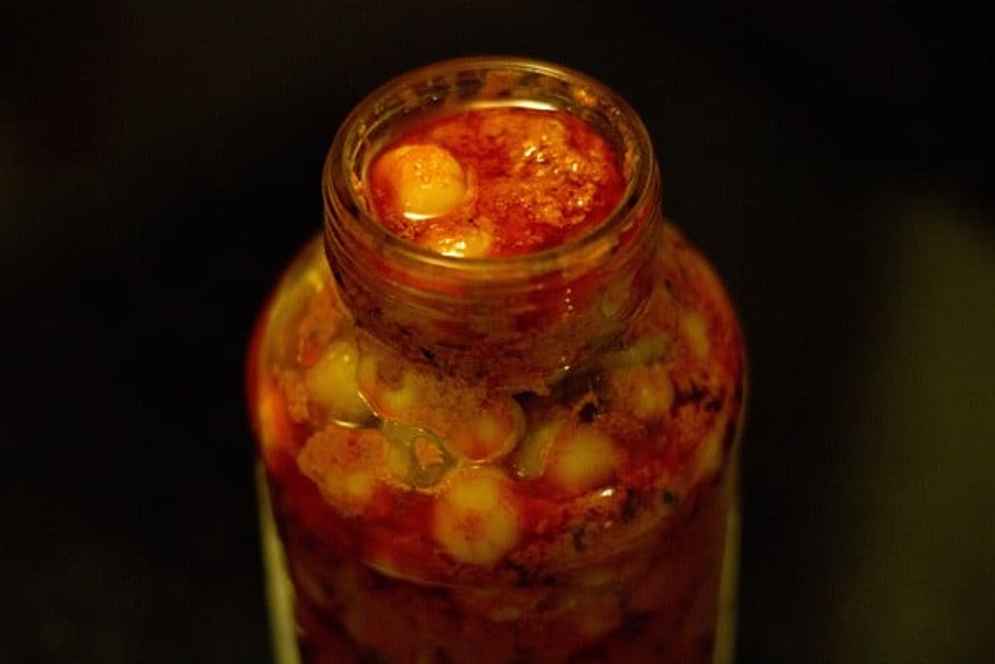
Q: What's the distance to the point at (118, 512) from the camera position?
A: 37.5 centimetres.
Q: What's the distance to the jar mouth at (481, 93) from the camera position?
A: 29.9 centimetres.
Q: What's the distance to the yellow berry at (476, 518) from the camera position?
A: 28.3 centimetres.
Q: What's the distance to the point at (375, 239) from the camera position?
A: 27.0 centimetres.
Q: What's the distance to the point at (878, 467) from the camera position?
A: 37.9 centimetres.
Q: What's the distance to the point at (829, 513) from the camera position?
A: 37.5 centimetres.
